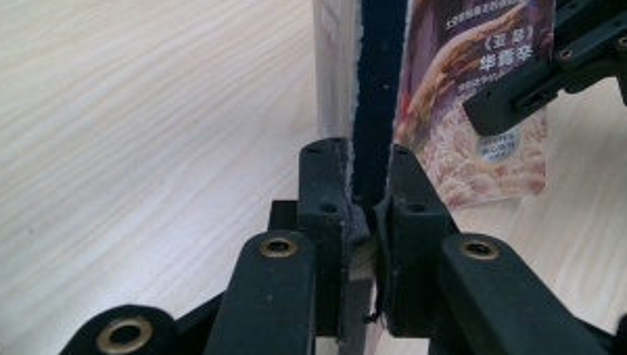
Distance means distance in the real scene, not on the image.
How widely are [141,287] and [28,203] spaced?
0.078 metres

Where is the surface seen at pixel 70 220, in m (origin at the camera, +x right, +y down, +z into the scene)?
(-0.119, 0.021, 0.223)

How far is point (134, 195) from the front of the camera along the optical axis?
0.237m

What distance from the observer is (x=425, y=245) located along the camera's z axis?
0.079 m

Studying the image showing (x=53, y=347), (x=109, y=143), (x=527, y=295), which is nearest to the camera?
(x=527, y=295)

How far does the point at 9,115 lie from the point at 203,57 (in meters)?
0.125

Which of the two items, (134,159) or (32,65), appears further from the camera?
(32,65)

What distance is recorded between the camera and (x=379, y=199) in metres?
0.078

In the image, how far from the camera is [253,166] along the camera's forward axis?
259 millimetres

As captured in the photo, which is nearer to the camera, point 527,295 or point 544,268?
point 527,295

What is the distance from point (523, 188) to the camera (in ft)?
0.836

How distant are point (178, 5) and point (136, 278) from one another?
0.241 m

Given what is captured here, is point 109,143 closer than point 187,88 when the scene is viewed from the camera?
Yes

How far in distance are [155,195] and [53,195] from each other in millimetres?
51

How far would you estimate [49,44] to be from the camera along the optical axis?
31.1 centimetres

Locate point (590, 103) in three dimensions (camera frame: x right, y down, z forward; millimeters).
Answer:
(205, -55, 331)

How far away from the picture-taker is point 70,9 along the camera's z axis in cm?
34.1

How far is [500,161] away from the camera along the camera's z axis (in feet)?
0.781

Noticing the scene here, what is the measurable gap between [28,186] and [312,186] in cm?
20.6

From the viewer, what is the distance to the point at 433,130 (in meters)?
0.213

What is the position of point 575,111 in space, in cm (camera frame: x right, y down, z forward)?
(18.8, -4.8, 32.2)

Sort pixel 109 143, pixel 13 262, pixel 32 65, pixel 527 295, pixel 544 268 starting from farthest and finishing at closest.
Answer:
pixel 32 65
pixel 109 143
pixel 544 268
pixel 13 262
pixel 527 295

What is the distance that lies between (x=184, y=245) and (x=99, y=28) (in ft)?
0.666
